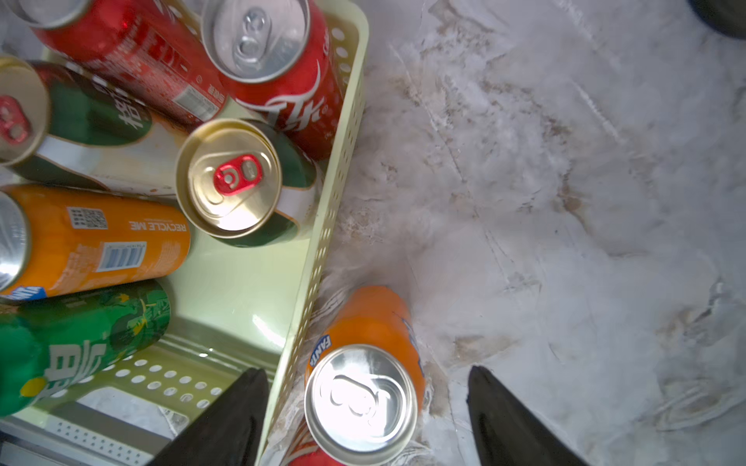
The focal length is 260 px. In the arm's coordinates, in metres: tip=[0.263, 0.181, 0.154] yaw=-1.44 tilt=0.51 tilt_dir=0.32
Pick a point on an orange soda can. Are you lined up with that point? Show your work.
Orange soda can: at (363, 387)
Going straight down, the gripper lands at: (375, 347)
Gap right in the picture: about -0.005 m
Gap up in the picture: about -0.017 m
Picture right, in the arm's axes = (cos(yaw), sin(yaw)) = (cos(-1.44), sin(-1.44)) = (0.130, -0.991)
Picture up, in the arm's axes = (-sin(yaw), cos(yaw)) = (0.991, 0.130)
Move = gap right * picture right + gap up * picture up = -0.005 * (0.130, -0.991) + (-0.017) * (0.991, 0.130) = (-0.017, 0.003) m
Goal = tip + move = (0.263, 0.181) + (-0.017, 0.003) = (0.246, 0.184) m
Length of the move = sqrt((-0.017)^2 + 0.003^2) = 0.017 m
Lined up (within 0.02 m)? 0.017 < 0.02, so yes
